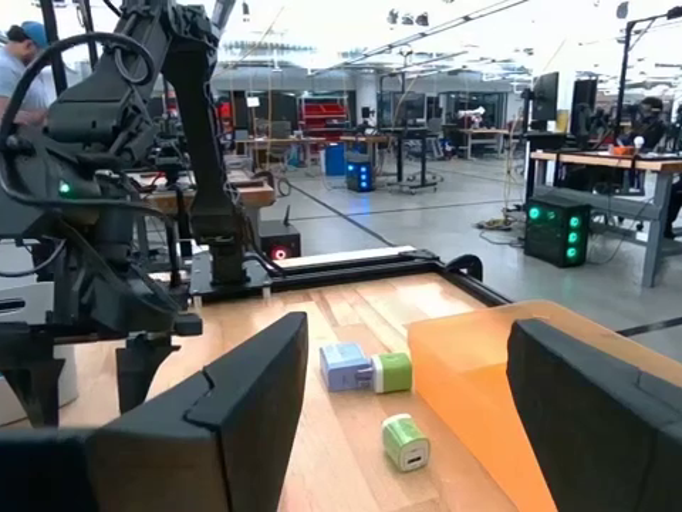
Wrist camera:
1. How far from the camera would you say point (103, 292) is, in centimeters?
~35.3 cm
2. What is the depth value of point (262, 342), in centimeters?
~8.8 cm
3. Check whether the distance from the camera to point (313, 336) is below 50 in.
Yes
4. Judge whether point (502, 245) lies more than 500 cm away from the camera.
No
